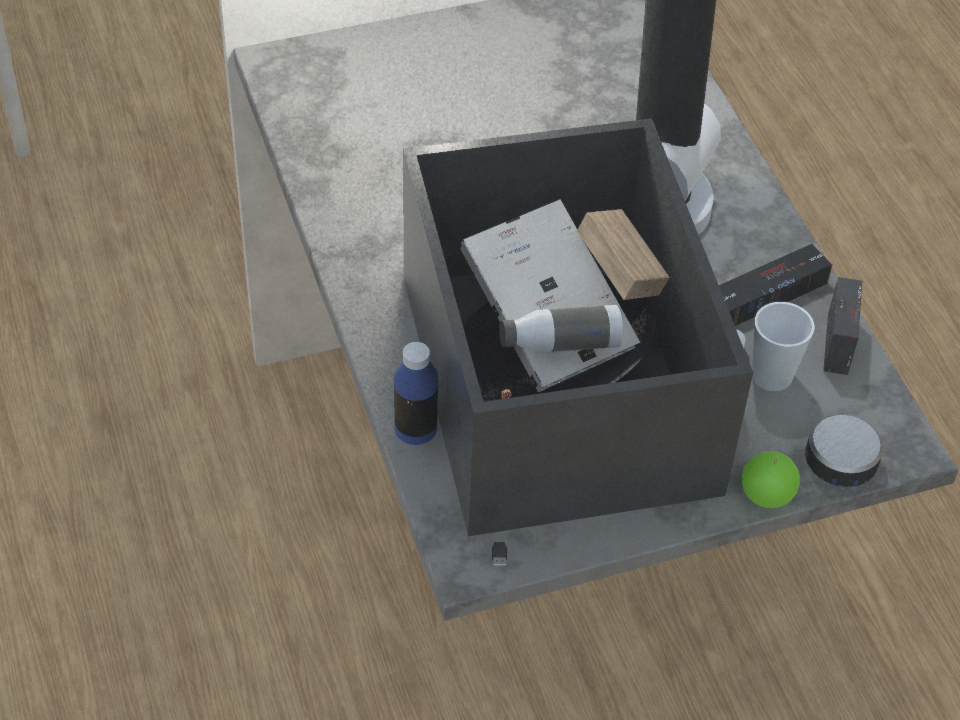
Question: How far into the scene is the bottle located at (565,329), counting from the camera? In meters, please. Leave out the unit.
Answer: 2.02

Question: From the camera, how far is the can located at (844,450)? In meters, please. Leave out the unit.
Answer: 2.08

Question: I need to know which is nearer the camera, the spot at (886,518) or the book located at (543,279).
Answer: book located at (543,279)

Question: Farther one, the spot at (759,498) or the spot at (328,658)?
Answer: spot at (328,658)

Question: Which would the camera see as farther away: the spot at (571,202) or the spot at (722,393)?
Answer: spot at (571,202)

Question: Checking: how far is the box located at (775,282) from my camera right now? In meters, please. Leave out the unit.
Answer: 2.25

Question: What's the as-the-crow-flies distance from the book located at (543,279) to the bottle located at (565,329)? In meters, please. Leave out the unit.
Answer: 0.09

Question: How far is the spot at (691,211) from where the picture was taken? In meters, please. Leave out the unit.
Answer: 2.32

